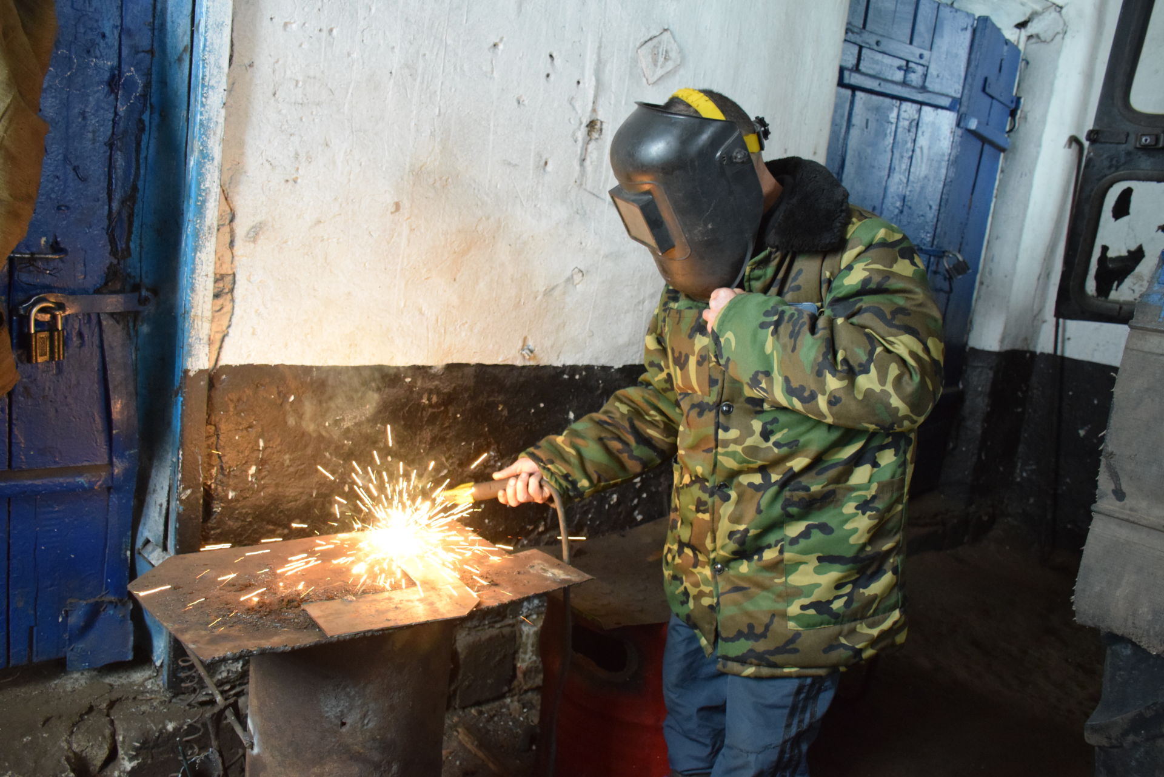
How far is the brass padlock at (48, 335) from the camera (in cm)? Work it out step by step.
Endpoints: (45, 299), (47, 362)
True span ≈ 16.7 cm
Apparent span = √((47 - 45)² + (362 - 299)²) = 63 px
Focal length ≈ 800 px
Depth = focal length × true span / apparent span = 800 × 16.7 / 63 = 212.1 cm
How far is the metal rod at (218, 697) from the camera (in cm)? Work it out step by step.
Endpoints: (184, 643), (251, 748)
True span ≈ 28.9 cm
Apparent span = √((251 - 184)² + (748 - 643)²) = 125 px
Depth = focal length × true span / apparent span = 800 × 28.9 / 125 = 185.0 cm
